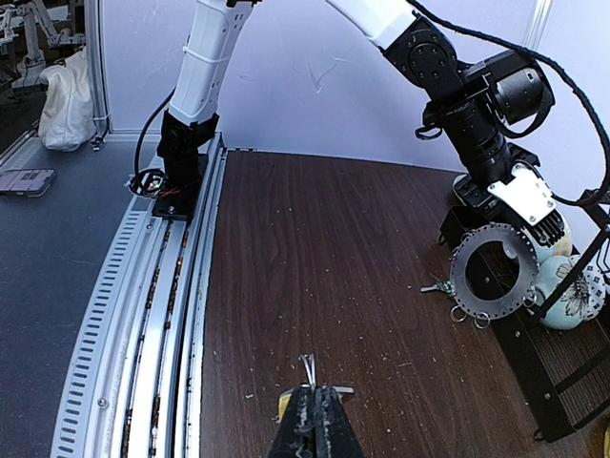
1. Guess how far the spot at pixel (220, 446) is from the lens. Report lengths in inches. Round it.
10 inches
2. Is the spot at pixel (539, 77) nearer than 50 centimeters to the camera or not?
yes
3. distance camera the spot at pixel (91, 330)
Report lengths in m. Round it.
0.32 meters
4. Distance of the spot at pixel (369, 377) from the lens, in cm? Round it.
34 centimeters
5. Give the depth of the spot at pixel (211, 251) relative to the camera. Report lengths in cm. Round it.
45 centimeters
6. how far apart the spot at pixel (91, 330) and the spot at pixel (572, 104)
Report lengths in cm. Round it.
96 centimeters
